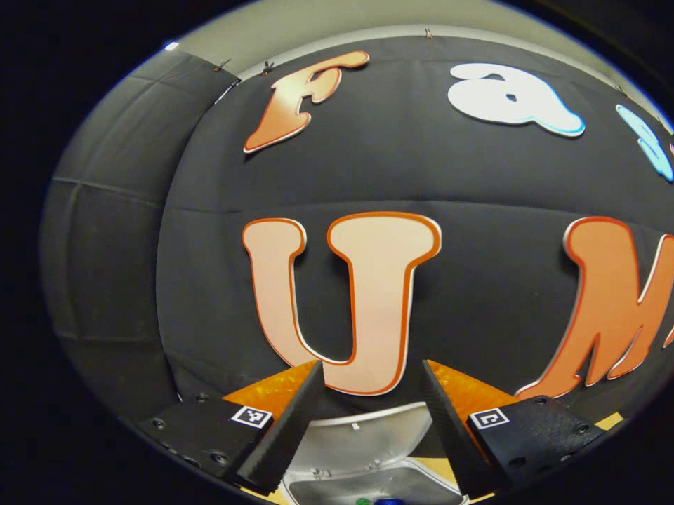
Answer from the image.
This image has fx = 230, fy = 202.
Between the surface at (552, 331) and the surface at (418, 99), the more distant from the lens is the surface at (418, 99).
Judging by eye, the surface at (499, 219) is 20 centimetres from the camera.
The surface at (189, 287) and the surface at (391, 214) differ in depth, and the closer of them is the surface at (391, 214).
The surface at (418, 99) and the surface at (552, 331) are 43 centimetres apart.
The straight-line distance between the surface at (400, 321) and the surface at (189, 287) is 48 centimetres.
